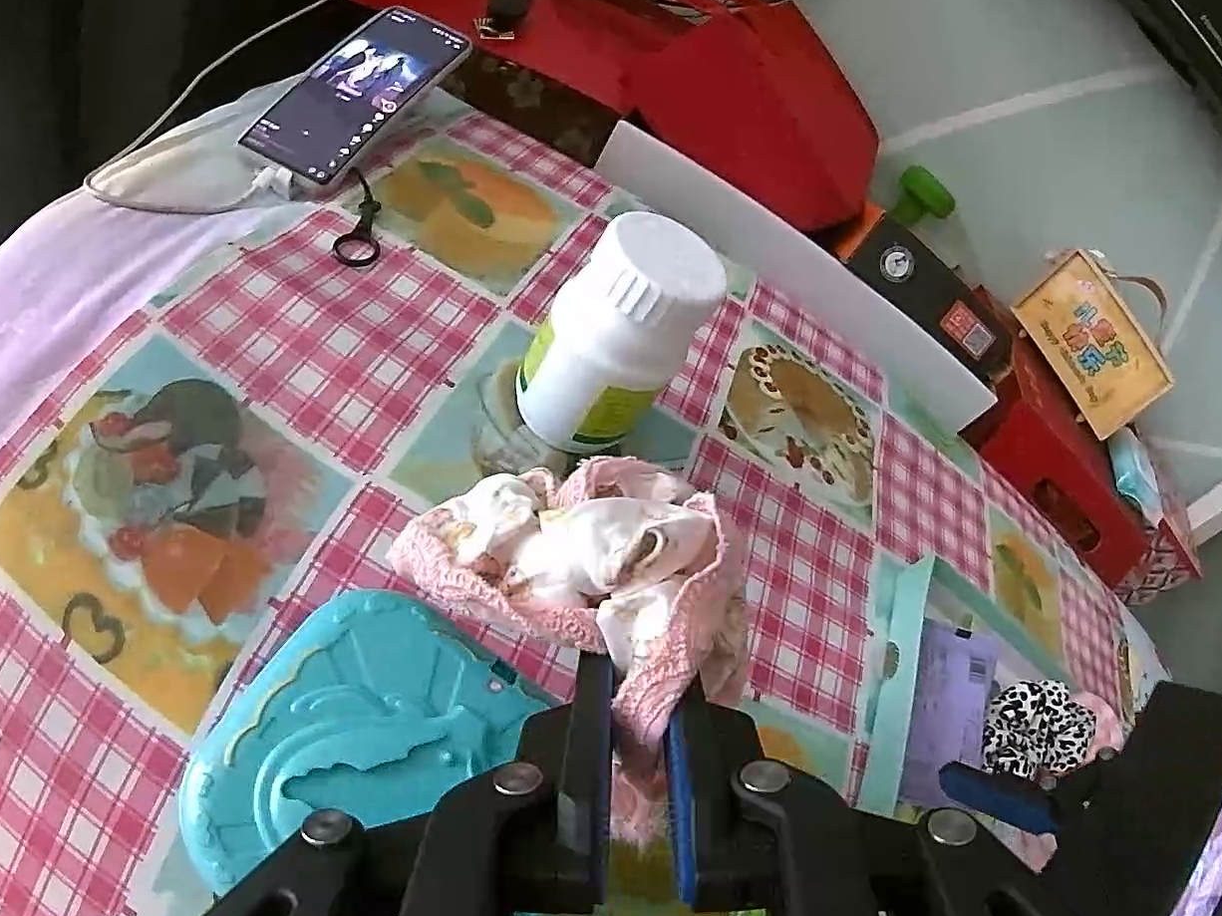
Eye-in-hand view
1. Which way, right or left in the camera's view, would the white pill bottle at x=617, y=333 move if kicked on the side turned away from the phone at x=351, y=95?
left
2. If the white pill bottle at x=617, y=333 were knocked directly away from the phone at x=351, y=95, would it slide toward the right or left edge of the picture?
right
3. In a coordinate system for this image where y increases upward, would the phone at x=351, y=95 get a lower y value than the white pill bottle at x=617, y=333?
no
